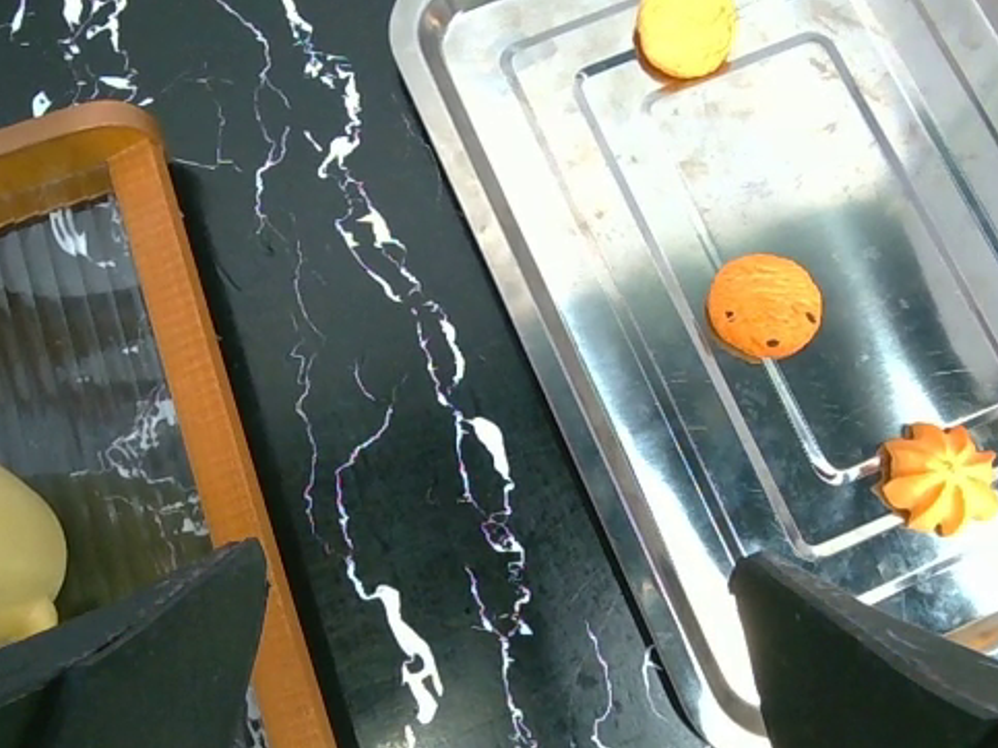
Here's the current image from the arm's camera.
### Which of the orange flower-shaped biscuit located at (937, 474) or the round orange cookie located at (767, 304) sits with a smaller gap to the image's upper border?
the round orange cookie

### If a spotlight crossed the photo starting at the right edge, would it light the orange flower-shaped biscuit after or before lighting the centre?
before

### If a level laser beam moves downward across the image from its top, which of the orange flower-shaped biscuit or the round orange cookie does it cross first?
the round orange cookie

### To have a horizontal scan of the image reach the orange flower-shaped biscuit only after the round orange cookie, should it begin at the left or right edge?
left

### A stop to keep the round orange cookie from being shoved away by the gripper should go on which side of the round orange cookie, left or right, in the camera's view?
right

